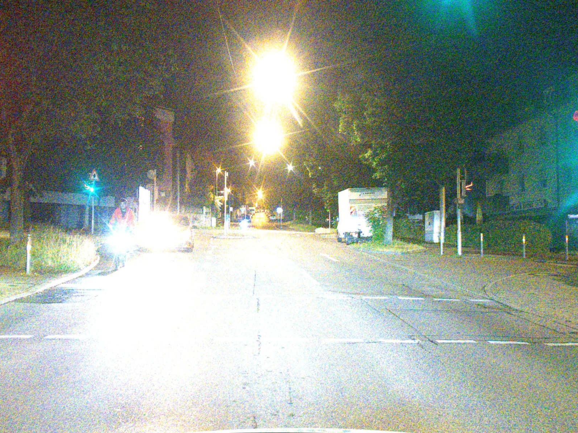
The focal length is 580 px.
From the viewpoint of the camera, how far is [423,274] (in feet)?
53.9

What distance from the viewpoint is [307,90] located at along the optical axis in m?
43.4

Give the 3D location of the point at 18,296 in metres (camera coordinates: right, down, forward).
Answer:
(-4.90, 1.39, 10.48)

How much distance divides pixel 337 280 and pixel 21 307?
7451 mm

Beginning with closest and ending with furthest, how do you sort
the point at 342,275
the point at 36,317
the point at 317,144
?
the point at 36,317 → the point at 342,275 → the point at 317,144

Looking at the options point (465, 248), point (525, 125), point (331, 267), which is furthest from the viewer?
point (525, 125)

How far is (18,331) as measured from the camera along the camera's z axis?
25.4 ft

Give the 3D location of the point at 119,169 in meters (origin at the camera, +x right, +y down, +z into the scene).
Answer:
(-13.93, -3.72, 47.52)

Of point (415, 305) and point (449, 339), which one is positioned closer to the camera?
point (449, 339)

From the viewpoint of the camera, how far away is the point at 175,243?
2393 cm

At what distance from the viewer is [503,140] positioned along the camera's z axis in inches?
1797

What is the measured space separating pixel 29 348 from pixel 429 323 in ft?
17.8

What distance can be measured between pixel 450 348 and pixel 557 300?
5.05 metres

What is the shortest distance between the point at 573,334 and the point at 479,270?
355 inches

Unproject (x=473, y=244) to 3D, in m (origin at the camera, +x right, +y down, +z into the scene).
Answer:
(9.14, 1.31, 29.16)

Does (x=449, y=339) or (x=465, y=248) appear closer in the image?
(x=449, y=339)

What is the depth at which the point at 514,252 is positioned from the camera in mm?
24826

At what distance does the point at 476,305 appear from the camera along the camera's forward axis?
1076cm

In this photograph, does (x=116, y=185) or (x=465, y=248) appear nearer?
(x=465, y=248)

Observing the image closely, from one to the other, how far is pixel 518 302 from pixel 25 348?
8.51m

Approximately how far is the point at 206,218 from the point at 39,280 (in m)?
60.9

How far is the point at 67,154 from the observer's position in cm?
4315

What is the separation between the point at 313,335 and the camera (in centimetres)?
764
